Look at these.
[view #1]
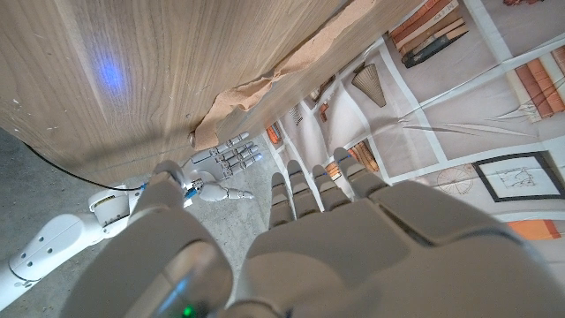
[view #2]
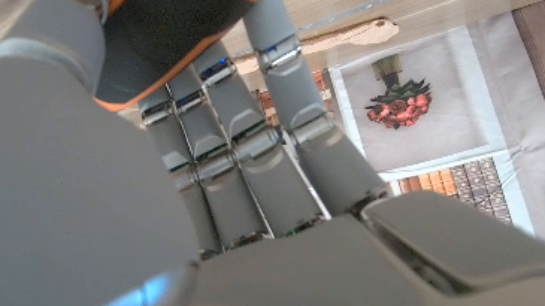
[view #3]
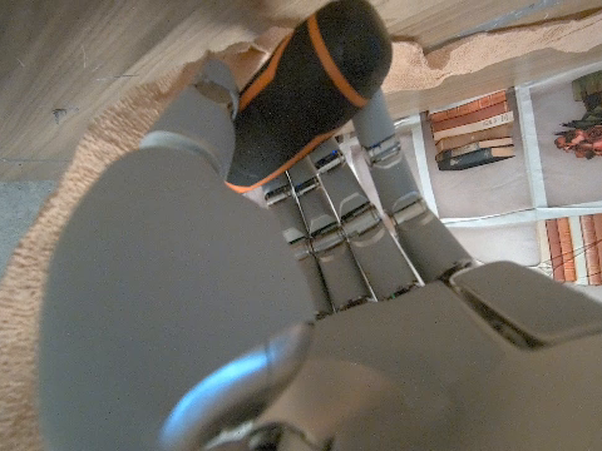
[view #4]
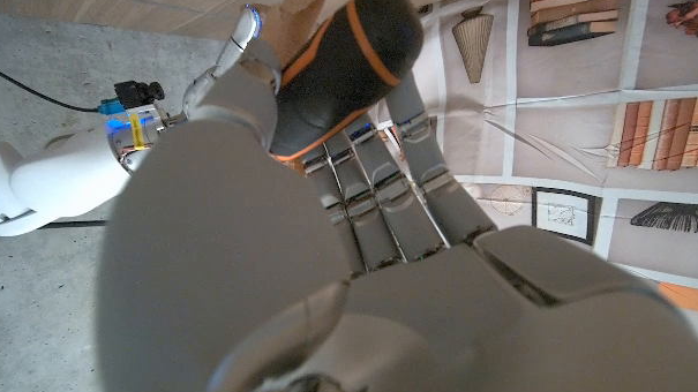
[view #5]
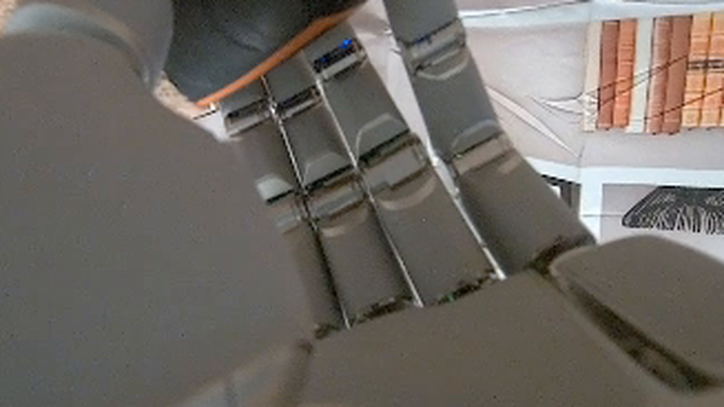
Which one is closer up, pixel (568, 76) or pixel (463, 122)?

It looks like pixel (463, 122) is nearer.

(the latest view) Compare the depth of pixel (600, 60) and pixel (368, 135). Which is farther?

I'd go with pixel (600, 60).

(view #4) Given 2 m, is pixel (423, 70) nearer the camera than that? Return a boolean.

true

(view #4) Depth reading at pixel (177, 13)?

Estimated at 0.534 m.

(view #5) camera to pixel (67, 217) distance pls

Estimated at 0.047 m.

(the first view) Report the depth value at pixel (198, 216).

Around 0.884 m.

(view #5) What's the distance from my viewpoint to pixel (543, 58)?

I'd estimate 0.533 m.

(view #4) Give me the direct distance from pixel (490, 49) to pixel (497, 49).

It's about 0.013 m.

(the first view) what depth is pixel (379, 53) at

I'd estimate 0.538 m.

